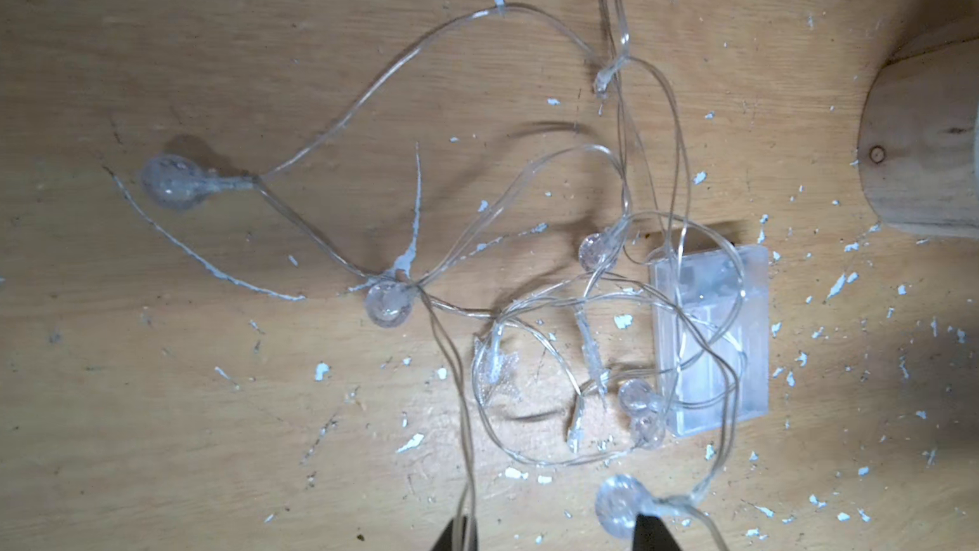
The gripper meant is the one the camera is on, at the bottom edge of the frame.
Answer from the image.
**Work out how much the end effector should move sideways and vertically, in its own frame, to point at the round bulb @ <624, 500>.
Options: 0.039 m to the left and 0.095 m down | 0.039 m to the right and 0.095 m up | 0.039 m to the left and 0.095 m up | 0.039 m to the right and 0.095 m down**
0.039 m to the right and 0.095 m down

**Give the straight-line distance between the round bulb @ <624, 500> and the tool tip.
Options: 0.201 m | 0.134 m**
0.134 m

